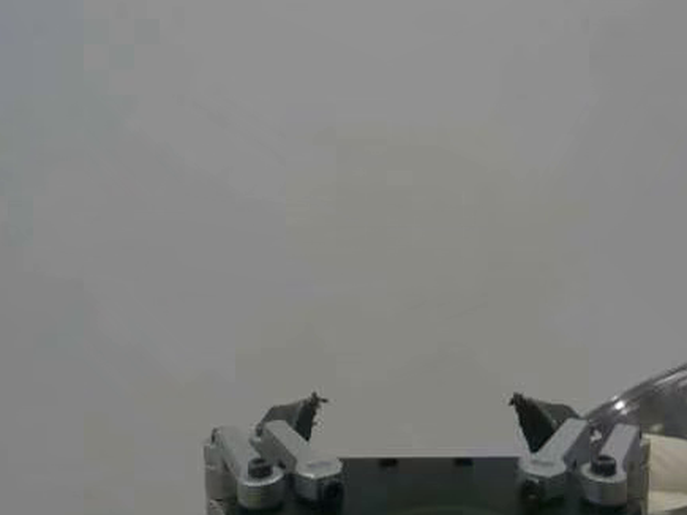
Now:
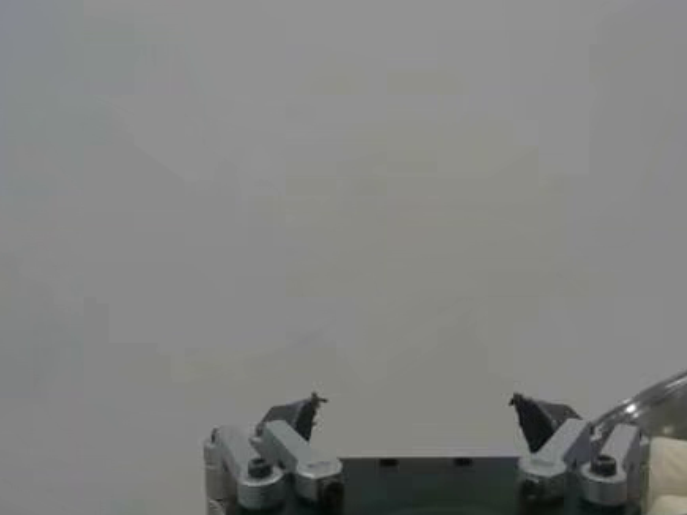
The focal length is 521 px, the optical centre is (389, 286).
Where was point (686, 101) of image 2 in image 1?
[682, 100]
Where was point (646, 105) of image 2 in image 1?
[642, 102]
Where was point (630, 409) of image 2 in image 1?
[619, 406]
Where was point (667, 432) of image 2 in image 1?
[655, 429]
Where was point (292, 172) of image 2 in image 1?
[284, 162]
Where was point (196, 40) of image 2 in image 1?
[188, 25]
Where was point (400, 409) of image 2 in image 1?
[388, 403]
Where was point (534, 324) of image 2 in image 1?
[525, 320]
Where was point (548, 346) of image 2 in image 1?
[539, 342]
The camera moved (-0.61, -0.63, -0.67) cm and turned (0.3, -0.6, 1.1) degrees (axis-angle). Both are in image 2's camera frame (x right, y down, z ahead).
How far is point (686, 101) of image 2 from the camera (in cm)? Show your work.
Same point in image 1: (682, 100)
Lens distortion: small
Without the rotation = (682, 100) rotated by (-0.3, 0.6, -1.1) degrees = (685, 96)
Shift in y = 96 - 101 = -5 px, too small to triangulate
Depth by eye ≈ 80.1 cm
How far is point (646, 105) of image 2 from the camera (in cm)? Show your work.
Same point in image 1: (642, 102)
Lens distortion: small
Without the rotation = (642, 102) rotated by (-0.3, 0.6, -1.1) degrees = (645, 99)
Shift in y = 99 - 105 = -6 px, too small to triangulate
Depth by eye ≈ 79.0 cm
